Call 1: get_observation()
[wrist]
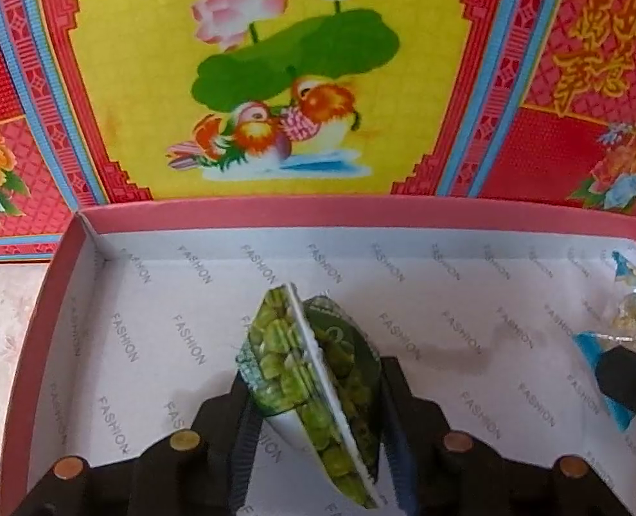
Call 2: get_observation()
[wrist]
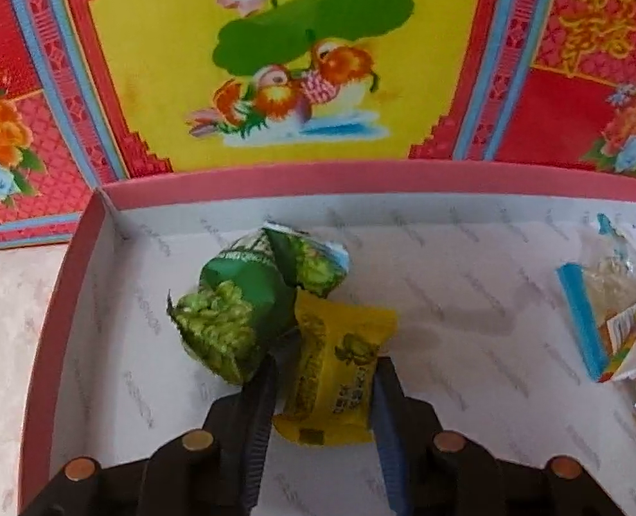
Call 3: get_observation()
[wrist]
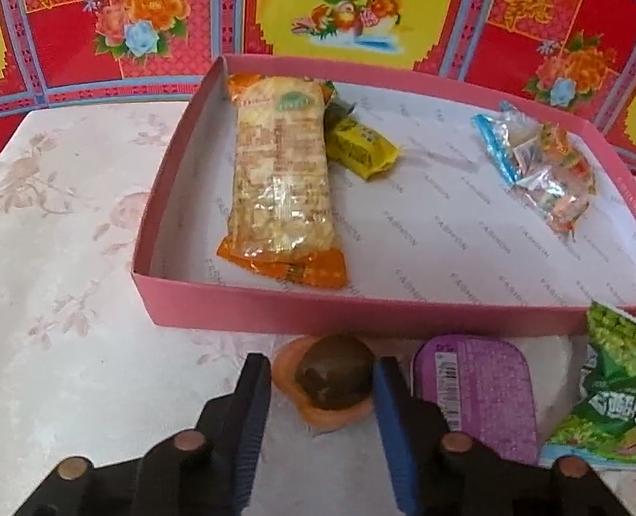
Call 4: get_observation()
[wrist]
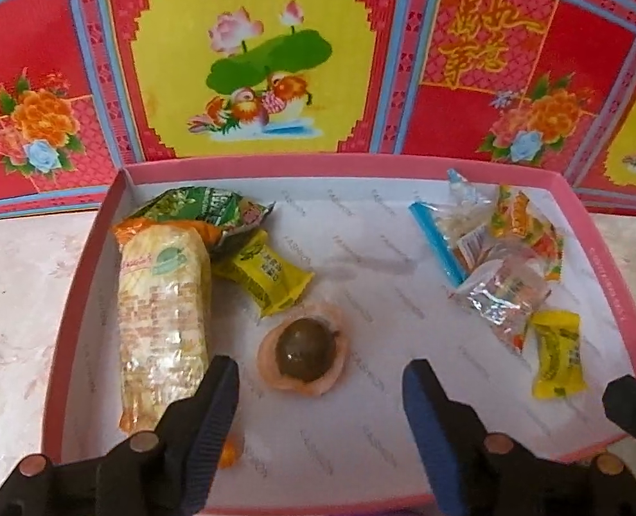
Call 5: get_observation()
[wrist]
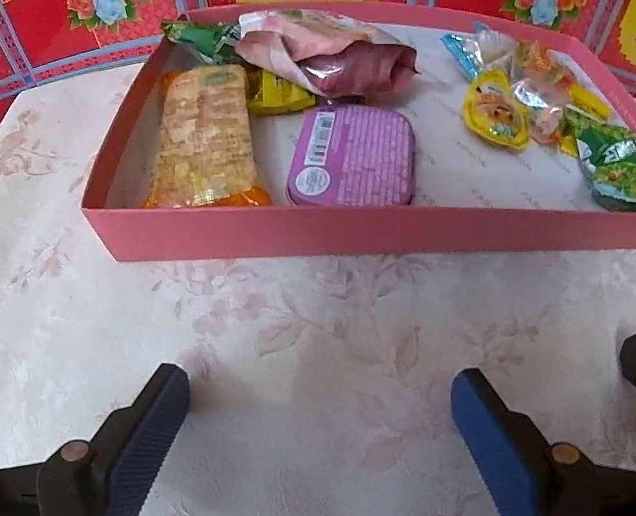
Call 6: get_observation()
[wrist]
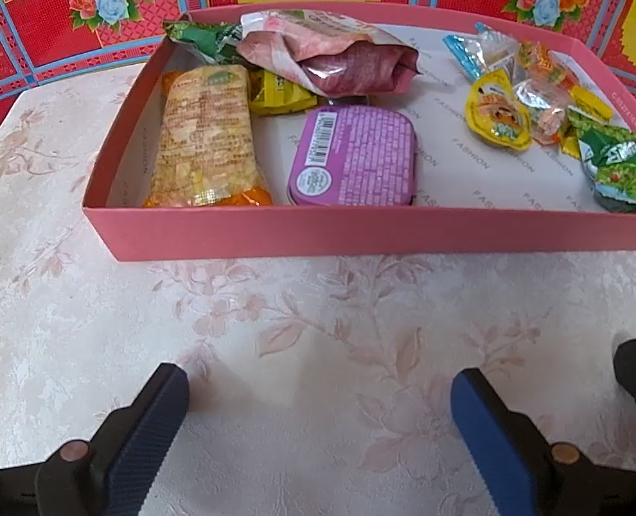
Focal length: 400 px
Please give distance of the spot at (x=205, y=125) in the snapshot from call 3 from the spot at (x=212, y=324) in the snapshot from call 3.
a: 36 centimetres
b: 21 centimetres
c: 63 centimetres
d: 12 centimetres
d

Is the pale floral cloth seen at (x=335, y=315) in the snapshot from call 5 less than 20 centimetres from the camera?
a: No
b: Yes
b

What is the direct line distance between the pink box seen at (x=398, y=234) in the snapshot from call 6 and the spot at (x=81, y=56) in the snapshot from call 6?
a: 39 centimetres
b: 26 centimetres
b

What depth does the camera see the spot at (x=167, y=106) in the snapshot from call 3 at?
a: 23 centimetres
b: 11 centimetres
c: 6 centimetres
a

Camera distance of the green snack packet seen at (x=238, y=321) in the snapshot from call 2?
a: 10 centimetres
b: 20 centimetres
a

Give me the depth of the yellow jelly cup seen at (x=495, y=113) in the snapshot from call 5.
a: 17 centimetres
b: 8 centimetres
a

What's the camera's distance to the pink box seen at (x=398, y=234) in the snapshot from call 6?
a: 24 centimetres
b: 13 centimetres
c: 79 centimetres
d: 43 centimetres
b

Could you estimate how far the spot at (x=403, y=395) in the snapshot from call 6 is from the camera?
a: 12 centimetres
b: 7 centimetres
a

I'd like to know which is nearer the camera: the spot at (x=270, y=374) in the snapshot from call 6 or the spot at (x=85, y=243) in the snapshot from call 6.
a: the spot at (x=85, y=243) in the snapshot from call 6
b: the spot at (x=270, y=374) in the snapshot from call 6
b

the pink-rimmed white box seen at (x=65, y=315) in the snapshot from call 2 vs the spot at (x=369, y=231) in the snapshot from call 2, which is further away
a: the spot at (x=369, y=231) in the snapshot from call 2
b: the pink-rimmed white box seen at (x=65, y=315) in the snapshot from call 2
a

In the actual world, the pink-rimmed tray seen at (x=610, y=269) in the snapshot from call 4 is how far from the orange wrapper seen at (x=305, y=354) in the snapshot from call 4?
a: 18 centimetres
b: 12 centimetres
a

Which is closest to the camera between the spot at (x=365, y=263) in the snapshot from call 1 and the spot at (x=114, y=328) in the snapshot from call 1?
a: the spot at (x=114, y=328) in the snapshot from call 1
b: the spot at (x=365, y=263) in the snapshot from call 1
a

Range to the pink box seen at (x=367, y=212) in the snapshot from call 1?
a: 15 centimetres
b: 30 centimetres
a

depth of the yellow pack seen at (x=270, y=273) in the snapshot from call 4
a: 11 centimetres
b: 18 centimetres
b

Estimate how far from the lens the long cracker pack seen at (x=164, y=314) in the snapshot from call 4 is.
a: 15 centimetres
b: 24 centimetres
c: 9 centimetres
a

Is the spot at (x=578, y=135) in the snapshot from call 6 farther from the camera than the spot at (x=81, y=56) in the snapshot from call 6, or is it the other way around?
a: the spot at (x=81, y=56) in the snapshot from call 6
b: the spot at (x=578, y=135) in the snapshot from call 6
a

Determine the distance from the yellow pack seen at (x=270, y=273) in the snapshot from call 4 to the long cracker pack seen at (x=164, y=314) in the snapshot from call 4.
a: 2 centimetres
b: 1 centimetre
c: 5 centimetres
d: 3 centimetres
c

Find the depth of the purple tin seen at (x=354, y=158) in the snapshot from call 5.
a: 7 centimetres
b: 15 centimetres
b

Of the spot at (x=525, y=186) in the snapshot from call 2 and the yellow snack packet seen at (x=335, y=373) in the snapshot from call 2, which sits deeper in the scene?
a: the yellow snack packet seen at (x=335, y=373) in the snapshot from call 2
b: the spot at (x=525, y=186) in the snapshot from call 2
b

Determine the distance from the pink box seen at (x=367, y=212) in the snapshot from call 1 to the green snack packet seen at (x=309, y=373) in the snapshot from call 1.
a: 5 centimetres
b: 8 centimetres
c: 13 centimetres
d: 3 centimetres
b

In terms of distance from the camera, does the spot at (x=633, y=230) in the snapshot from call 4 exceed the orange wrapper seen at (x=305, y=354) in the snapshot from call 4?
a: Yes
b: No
a

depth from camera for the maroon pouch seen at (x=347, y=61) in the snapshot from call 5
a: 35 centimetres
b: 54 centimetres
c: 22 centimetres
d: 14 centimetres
d

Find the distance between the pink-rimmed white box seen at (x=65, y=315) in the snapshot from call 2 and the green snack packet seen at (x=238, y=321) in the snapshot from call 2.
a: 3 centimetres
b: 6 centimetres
b

